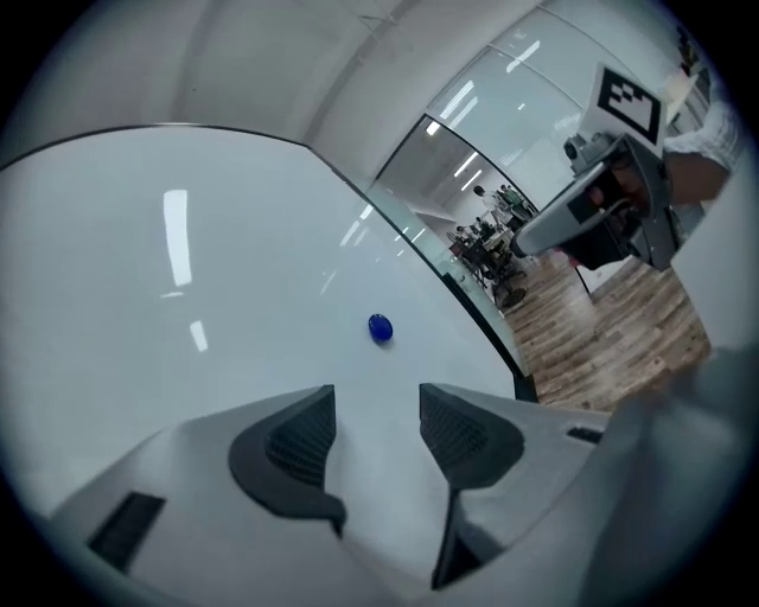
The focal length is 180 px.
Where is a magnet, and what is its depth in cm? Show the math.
Location: (380, 327)
Edges: (375, 315), (386, 343)
Apparent size = √((386 - 375)² + (343 - 315)²) = 30 px
True size ≈ 3.2 cm
Depth = focal length × true size / apparent size = 180 × 3.2 / 30 = 19.2 cm
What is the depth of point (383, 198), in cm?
144.8
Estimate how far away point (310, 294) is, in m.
0.16
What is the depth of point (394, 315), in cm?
22.0
